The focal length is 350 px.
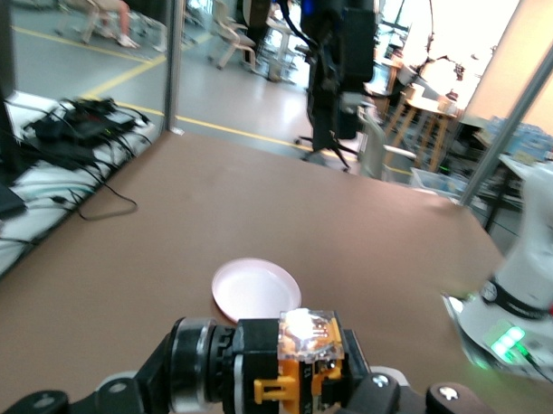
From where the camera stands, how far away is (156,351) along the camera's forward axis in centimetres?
13.9

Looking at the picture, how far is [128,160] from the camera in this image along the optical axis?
1.161 metres

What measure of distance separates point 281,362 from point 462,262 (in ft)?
3.850

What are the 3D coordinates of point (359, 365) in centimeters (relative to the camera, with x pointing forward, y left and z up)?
(12.3, -3.0, -5.7)

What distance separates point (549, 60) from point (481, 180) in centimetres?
50.3

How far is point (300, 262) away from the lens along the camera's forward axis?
0.922 meters

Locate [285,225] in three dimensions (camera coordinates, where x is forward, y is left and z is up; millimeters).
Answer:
(1054, -28, -56)

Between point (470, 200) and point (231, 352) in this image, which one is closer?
point (231, 352)

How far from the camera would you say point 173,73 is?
1325 mm

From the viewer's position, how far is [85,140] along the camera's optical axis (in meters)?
1.102

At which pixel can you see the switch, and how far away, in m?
[282,371], 0.122 m

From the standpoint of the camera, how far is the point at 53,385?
20.92 inches

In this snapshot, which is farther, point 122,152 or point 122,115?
point 122,115

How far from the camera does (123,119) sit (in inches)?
50.70

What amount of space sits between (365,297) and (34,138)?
1054 millimetres

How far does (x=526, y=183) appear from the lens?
30.58 inches

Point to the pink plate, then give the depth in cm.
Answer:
(256,288), 78.4 cm

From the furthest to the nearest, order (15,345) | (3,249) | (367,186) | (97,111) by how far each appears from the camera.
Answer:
1. (367,186)
2. (97,111)
3. (3,249)
4. (15,345)

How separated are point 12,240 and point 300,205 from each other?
30.57 inches
